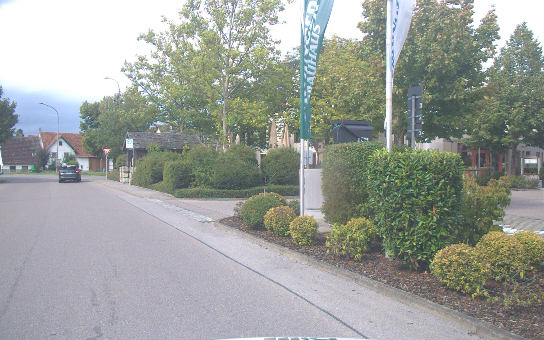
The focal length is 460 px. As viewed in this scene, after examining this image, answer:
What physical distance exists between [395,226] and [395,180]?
0.57 metres

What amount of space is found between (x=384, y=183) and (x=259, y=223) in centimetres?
493

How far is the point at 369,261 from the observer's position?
6.80 m

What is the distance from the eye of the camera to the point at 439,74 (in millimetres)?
12641

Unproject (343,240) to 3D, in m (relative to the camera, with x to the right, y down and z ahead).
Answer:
(1.08, 1.12, 7.39)

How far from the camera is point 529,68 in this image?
26.0 m

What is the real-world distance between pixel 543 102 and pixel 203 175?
19783 millimetres

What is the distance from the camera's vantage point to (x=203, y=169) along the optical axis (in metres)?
21.1

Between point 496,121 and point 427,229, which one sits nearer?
point 427,229

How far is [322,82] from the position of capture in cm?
3003

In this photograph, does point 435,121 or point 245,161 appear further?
point 245,161

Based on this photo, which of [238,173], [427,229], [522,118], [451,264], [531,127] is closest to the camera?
[451,264]

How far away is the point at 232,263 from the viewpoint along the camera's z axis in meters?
7.47

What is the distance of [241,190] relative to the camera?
20.8 m

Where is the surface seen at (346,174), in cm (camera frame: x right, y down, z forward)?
(132, 12, 859)

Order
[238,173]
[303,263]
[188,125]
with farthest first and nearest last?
[188,125] → [238,173] → [303,263]

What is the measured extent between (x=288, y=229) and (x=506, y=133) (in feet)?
74.5

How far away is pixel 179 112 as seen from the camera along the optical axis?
4116 centimetres

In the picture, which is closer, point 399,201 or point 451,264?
point 451,264

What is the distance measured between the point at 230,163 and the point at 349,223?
13.1 meters

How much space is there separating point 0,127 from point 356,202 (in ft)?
143

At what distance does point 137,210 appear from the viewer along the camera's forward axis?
1663 cm

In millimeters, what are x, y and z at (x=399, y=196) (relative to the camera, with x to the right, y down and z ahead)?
(1550, 346, 5764)
